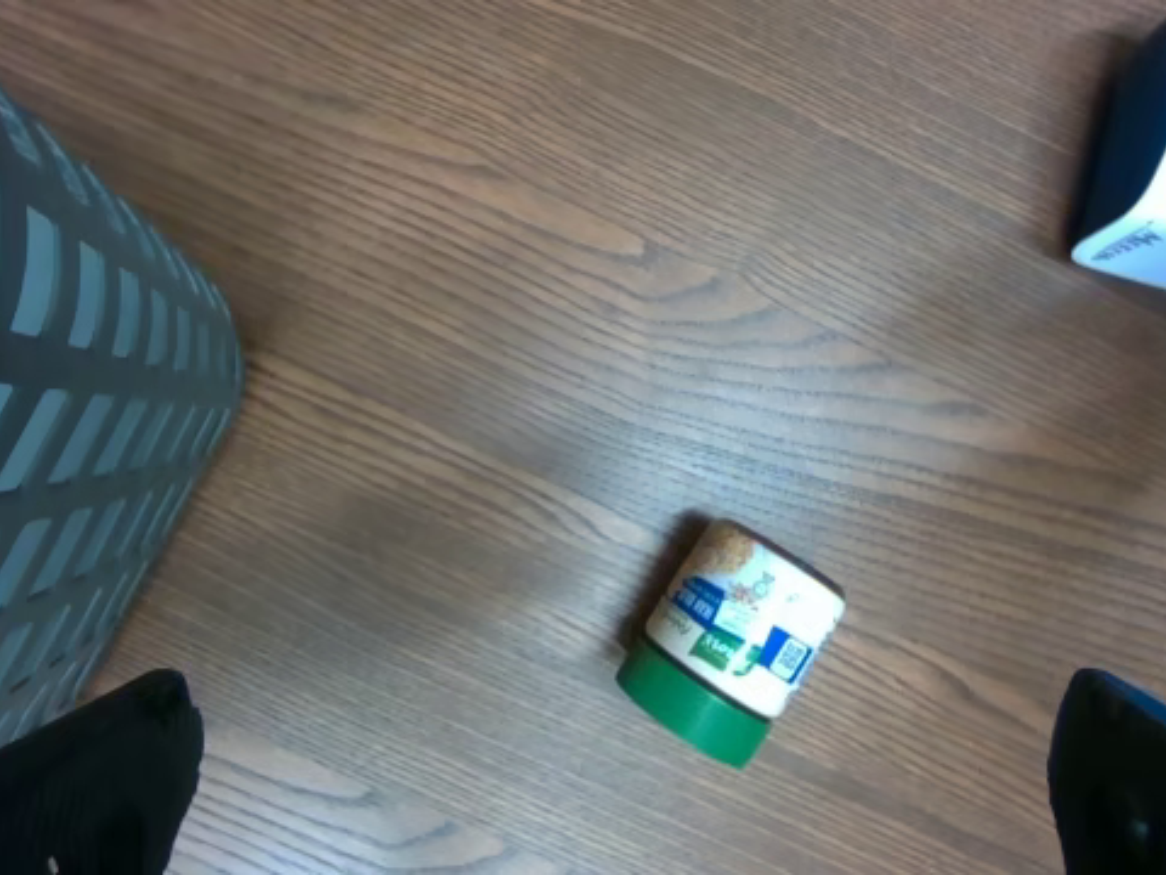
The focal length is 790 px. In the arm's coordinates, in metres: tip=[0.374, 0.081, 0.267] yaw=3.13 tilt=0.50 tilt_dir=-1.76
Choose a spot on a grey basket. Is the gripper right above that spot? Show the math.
Grey basket: at (23, 360)
Where the gripper would land: (524, 530)
Offset right in the image ≈ -0.104 m
Offset up in the image ≈ 0.050 m
Image right, in the arm's axes = (cos(yaw), sin(yaw)) = (cos(3.13), sin(3.13)) = (-1.000, 0.012)
Image up, in the arm's axes = (-sin(yaw), cos(yaw)) = (-0.012, -1.000)
Move = offset right · image right + offset up · image up = -0.104 · (-1.000, 0.012) + 0.050 · (-0.012, -1.000) = (0.103, -0.051) m
New position = tip + move = (0.374, 0.081) + (0.103, -0.051) = (0.477, 0.030) m
Length of the move = √(0.103² + (-0.051)²) = 0.115 m
Lined up (within 0.02 m)? 0.115 ≥ 0.02, so no
